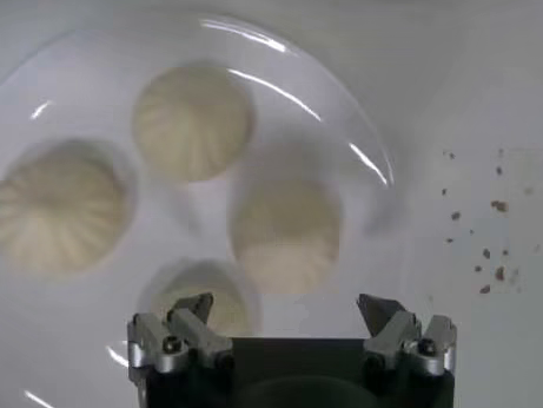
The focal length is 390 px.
lens-to-point at column 226, row 123 distance (inches): 10.5
the point at column 30, row 84 depth (from camera) (inches): 10.2
lens-to-point at column 237, row 166 distance (inches): 11.6
distance camera to the point at column 483, row 129 (inches): 13.1
